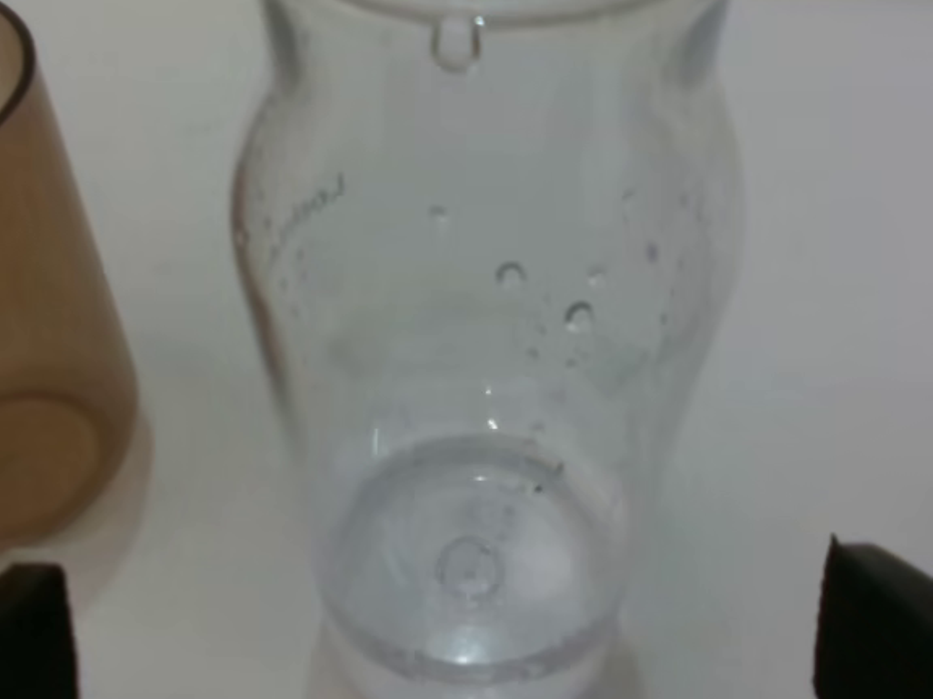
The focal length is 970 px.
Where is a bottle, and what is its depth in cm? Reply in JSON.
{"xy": [488, 369], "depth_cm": 24.0}
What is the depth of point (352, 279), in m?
0.26
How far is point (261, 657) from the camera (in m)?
0.19
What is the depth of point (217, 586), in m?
0.20
